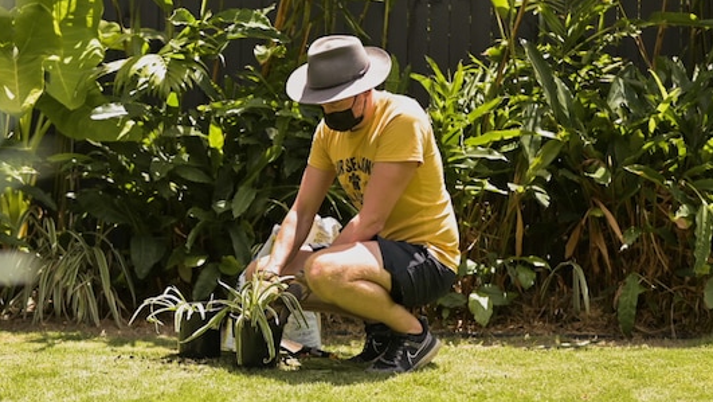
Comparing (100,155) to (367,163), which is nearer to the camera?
(367,163)

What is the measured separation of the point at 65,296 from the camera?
4.95 metres

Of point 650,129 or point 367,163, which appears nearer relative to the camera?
point 367,163

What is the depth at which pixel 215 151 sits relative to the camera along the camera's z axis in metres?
4.96

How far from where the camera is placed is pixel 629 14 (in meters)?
5.73

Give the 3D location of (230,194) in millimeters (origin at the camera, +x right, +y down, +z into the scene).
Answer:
(-523, -28, 4966)

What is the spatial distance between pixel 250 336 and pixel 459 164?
1365 mm

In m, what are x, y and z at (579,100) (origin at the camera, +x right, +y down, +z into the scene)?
(0.91, -0.41, 4.96)

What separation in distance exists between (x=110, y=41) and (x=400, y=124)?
169 cm

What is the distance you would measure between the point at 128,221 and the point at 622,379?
220cm

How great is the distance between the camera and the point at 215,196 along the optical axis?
495 centimetres

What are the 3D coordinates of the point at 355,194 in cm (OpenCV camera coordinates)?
(0, -2, 409)

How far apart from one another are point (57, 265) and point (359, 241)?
1707 mm

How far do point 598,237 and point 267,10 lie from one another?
1679mm

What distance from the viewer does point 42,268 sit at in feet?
16.0

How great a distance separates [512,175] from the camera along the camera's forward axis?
16.6 ft

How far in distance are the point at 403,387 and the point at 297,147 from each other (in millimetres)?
1774

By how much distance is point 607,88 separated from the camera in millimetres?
5327

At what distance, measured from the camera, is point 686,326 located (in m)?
4.86

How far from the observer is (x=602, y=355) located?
426cm

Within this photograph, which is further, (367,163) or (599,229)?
(599,229)
